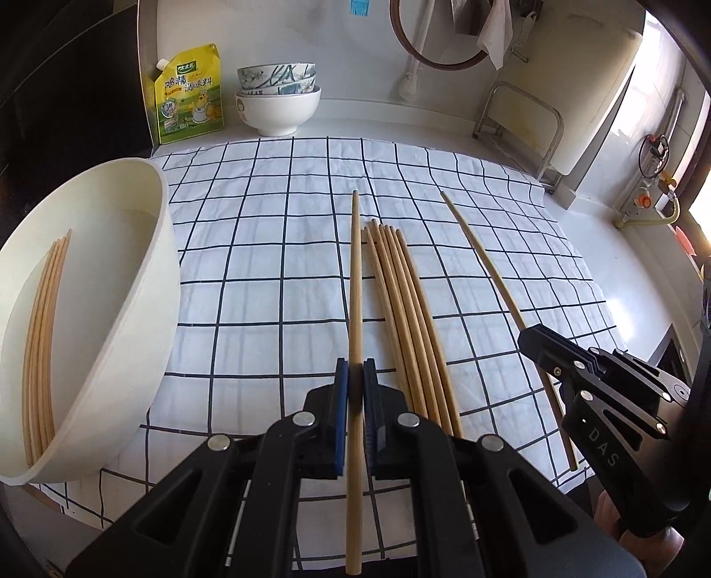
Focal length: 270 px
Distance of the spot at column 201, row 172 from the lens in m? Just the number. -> 0.281
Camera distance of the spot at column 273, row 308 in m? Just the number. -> 0.192
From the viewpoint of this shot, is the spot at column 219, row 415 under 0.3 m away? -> Yes
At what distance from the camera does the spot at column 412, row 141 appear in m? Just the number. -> 0.421
